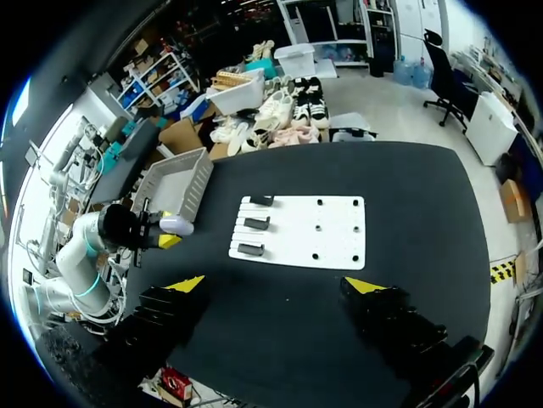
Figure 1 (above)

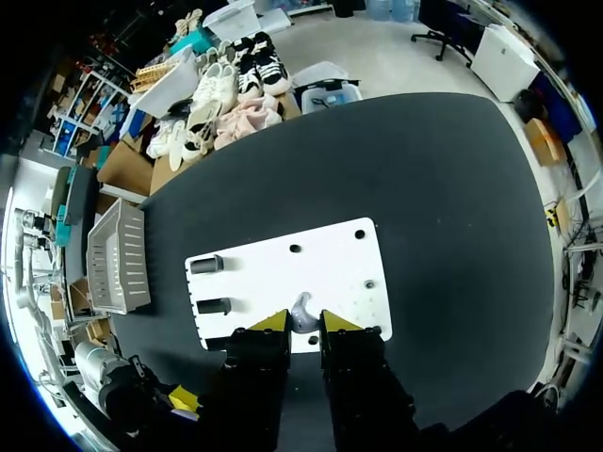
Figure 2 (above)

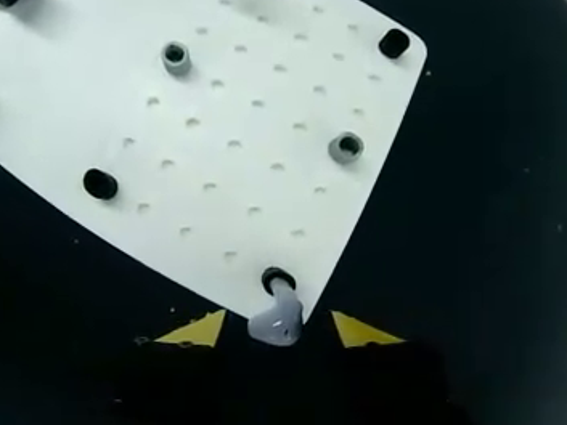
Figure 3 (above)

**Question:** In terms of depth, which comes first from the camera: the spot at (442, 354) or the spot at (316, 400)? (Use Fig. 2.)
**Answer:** spot at (442, 354)

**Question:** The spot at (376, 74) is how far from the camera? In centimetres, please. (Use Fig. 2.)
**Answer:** 103.6

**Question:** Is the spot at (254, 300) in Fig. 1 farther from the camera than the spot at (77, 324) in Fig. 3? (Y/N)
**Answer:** Y

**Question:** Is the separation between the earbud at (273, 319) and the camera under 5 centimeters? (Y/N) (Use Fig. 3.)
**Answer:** N

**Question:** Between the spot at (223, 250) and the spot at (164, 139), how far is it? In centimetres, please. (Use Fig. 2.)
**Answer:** 78.1

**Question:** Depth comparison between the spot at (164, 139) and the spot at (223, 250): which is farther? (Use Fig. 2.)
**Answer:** spot at (164, 139)

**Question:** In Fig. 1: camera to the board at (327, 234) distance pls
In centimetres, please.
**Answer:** 35.6

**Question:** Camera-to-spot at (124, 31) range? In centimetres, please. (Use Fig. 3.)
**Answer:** 12.8

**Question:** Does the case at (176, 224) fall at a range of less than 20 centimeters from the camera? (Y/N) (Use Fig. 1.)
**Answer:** N

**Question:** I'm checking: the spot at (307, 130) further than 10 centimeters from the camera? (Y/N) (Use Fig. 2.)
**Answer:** Y

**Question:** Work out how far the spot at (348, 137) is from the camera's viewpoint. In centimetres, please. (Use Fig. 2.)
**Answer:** 25.8

